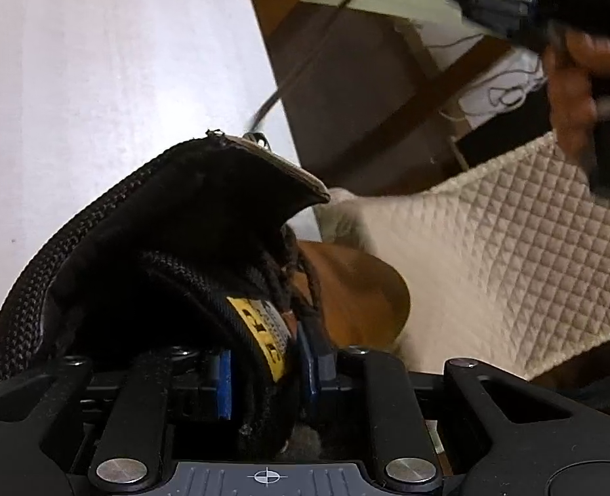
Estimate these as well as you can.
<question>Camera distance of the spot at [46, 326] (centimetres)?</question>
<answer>10.0</answer>
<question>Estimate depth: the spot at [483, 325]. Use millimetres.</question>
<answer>825</answer>
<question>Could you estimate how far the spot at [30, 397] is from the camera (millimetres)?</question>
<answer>77</answer>
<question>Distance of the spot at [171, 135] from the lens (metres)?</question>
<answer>0.330</answer>
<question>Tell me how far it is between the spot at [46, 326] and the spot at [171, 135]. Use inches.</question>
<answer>10.0</answer>
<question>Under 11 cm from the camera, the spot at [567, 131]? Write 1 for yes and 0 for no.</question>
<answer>0</answer>
